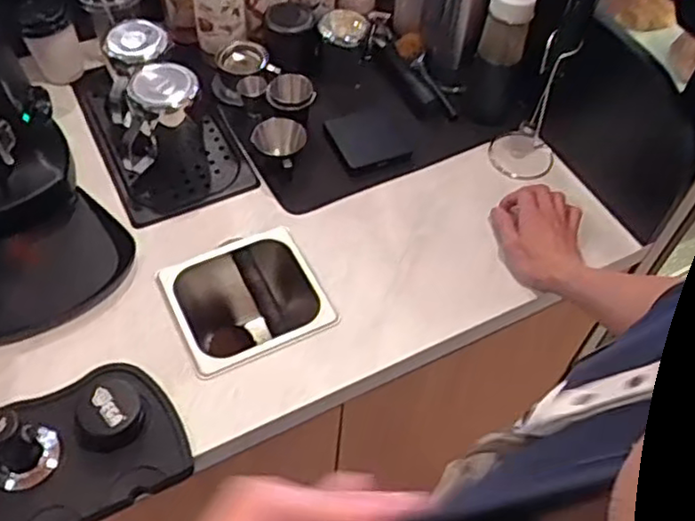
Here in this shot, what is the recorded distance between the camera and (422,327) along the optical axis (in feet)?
2.62

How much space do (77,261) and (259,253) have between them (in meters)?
0.22

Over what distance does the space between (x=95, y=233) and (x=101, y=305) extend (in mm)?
117

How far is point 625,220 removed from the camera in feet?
2.90

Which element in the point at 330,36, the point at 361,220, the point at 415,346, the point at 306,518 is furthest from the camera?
the point at 330,36

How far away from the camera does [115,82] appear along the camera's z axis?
92.9cm

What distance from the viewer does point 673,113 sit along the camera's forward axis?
0.82 meters

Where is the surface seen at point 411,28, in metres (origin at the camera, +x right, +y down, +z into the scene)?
(0.099, -0.362, 1.079)

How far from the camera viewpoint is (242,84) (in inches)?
36.28

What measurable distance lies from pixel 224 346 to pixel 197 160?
0.25m

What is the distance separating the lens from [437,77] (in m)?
1.02

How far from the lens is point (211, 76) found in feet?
3.40

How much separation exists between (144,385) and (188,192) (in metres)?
0.28

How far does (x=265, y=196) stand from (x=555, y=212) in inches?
14.43

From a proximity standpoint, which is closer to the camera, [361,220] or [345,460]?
[361,220]

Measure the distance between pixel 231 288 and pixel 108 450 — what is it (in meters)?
0.28

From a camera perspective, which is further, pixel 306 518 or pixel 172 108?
pixel 172 108

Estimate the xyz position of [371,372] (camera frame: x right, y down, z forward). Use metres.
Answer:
(0.026, 0.123, 0.760)

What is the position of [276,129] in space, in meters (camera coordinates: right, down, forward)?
(-0.092, -0.171, 0.901)

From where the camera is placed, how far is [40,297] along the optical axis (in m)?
0.80

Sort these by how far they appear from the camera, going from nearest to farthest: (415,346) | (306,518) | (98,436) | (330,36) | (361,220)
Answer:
(306,518) < (98,436) < (415,346) < (361,220) < (330,36)

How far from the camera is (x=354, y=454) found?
102.7 centimetres
